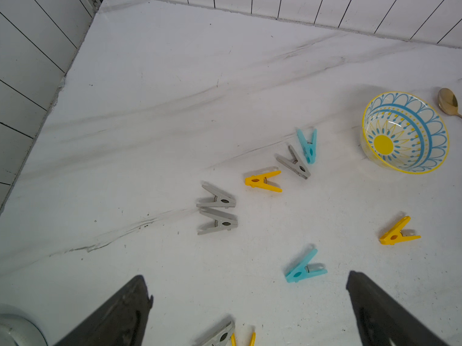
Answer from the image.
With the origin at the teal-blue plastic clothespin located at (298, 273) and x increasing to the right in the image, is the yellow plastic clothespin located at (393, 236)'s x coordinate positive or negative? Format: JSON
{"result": "positive"}
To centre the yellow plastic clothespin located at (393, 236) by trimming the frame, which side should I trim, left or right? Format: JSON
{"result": "left"}
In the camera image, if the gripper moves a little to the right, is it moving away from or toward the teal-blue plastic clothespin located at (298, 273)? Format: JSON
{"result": "toward"}
